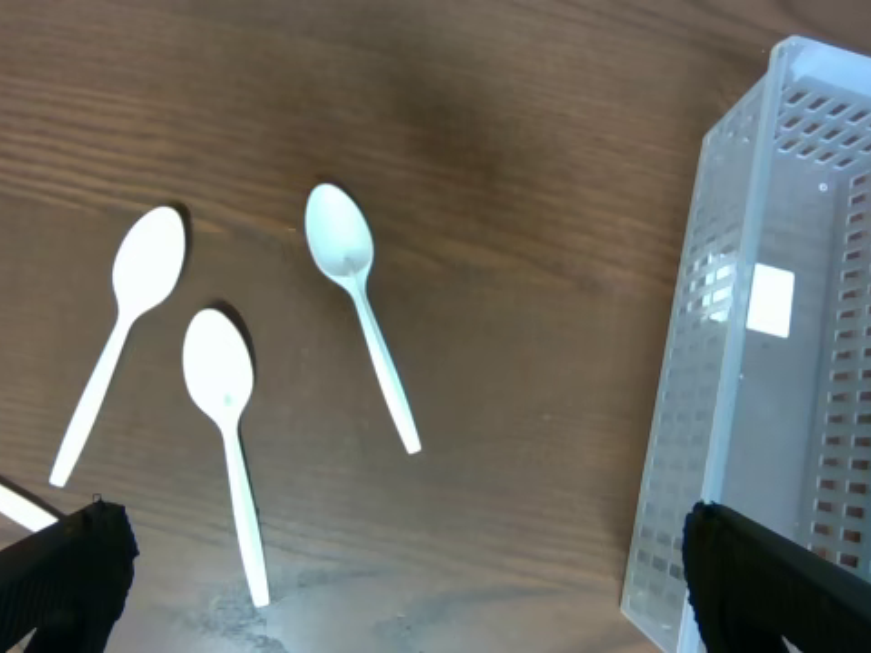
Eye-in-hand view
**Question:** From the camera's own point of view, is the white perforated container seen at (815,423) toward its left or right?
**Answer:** right

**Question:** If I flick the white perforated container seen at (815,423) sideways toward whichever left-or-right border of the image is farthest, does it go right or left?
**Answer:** left

